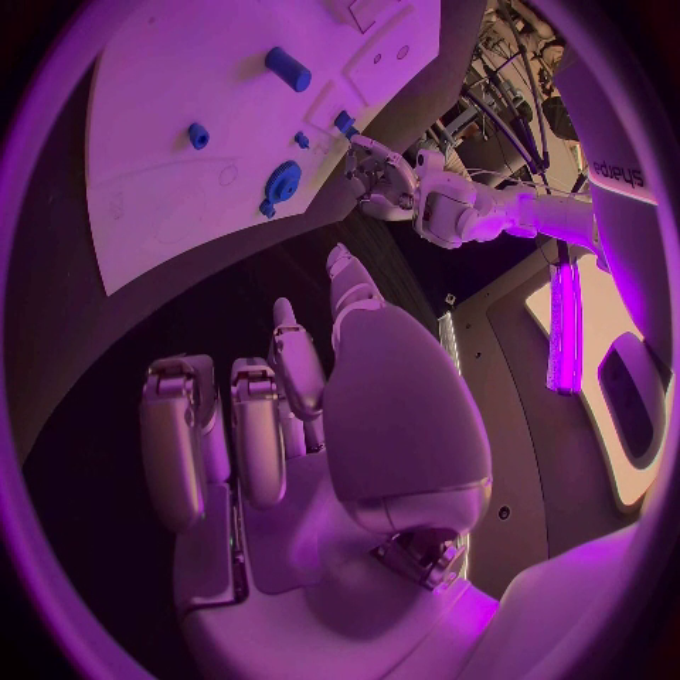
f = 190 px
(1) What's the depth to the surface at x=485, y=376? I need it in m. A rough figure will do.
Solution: 1.44 m
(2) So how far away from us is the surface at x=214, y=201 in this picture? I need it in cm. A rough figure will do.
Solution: 17 cm
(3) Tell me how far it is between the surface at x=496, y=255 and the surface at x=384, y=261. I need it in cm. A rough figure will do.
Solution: 177 cm
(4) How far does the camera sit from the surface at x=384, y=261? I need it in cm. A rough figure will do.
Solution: 210 cm
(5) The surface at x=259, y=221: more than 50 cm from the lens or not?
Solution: no
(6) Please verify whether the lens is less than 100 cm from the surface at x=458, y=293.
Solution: no
